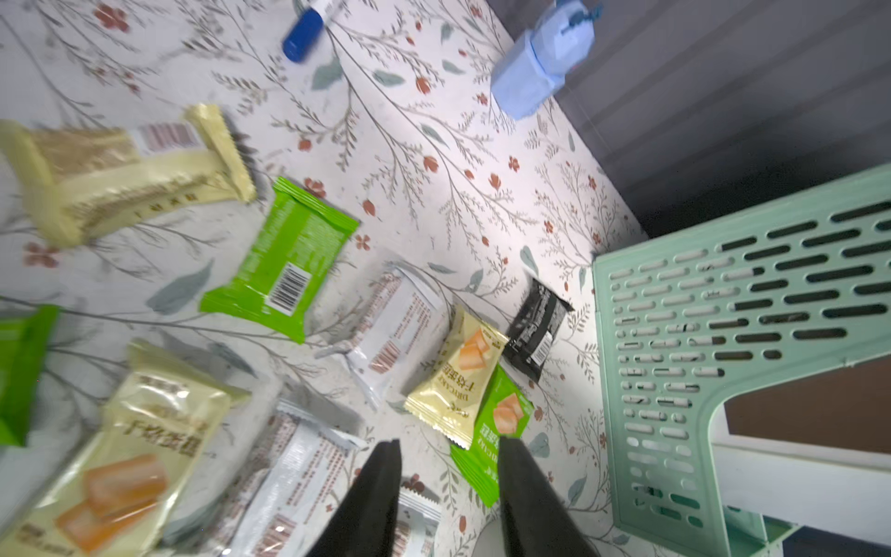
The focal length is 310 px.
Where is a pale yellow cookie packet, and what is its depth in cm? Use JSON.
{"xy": [443, 401], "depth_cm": 21.2}
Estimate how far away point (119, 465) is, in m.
0.13
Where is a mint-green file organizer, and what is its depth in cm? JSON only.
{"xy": [747, 302], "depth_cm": 25.2}
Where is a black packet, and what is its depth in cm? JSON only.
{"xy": [536, 321], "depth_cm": 27.5}
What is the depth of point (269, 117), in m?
0.21
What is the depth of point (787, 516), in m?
0.24
